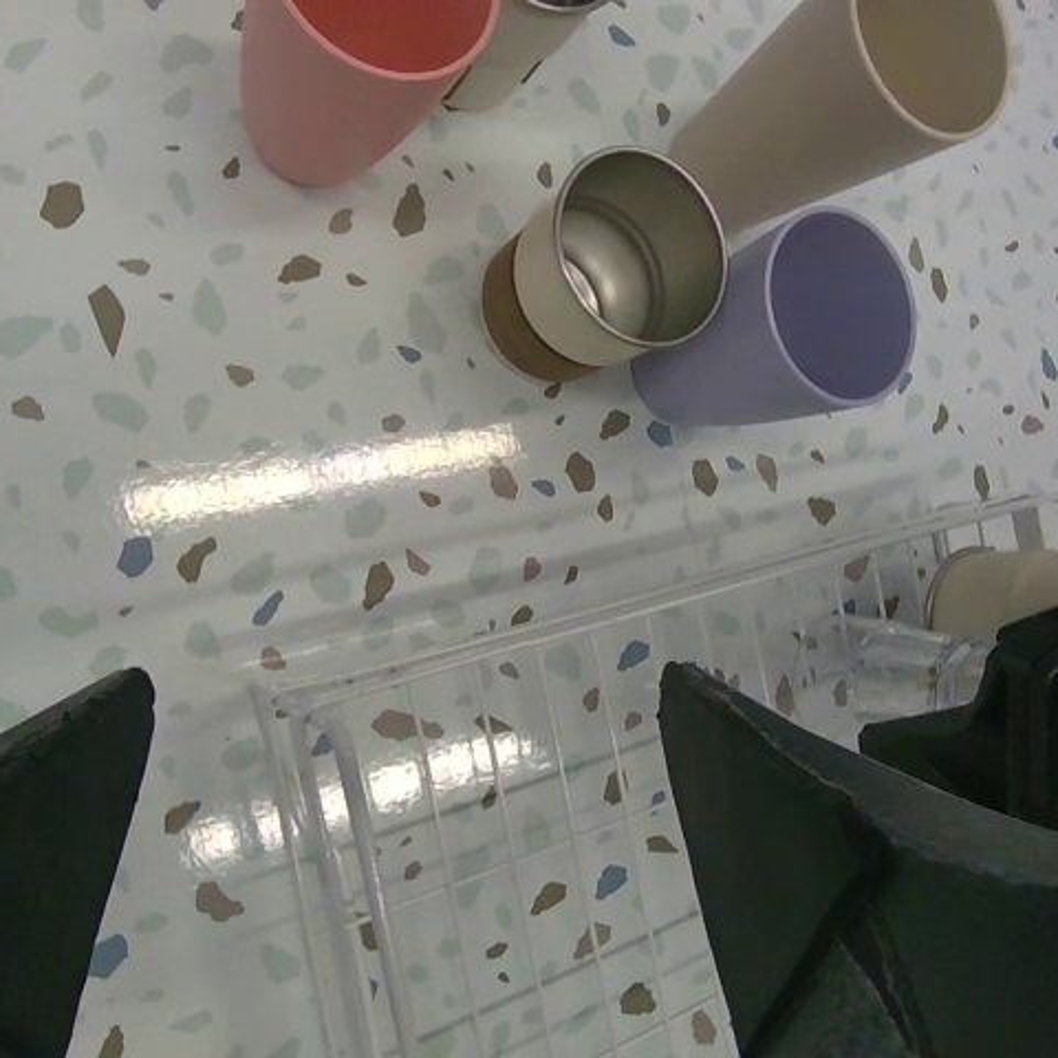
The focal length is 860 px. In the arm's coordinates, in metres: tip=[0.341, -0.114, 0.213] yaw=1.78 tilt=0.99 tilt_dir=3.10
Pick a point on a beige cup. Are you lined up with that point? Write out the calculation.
Beige cup: at (865, 87)
Spot straight below the gripper: (242, 648)
Offset right in the picture ≈ 0.201 m
Offset up in the picture ≈ 0.209 m
Picture right, in the arm's axes = (cos(yaw), sin(yaw)) = (cos(1.78), sin(1.78)) = (-0.208, 0.978)
Picture up, in the arm's axes = (-sin(yaw), cos(yaw)) = (-0.978, -0.208)
Move = offset right × picture right + offset up × picture up = 0.201 × (-0.208, 0.978) + 0.209 × (-0.978, -0.208) = (-0.246, 0.153) m
Target = tip + move = (0.341, -0.114) + (-0.246, 0.153) = (0.095, 0.039) m
Distance to move = √((-0.246)² + 0.153²) = 0.290 m
Lined up (within 0.02 m)? 0.290 ≥ 0.02, so no
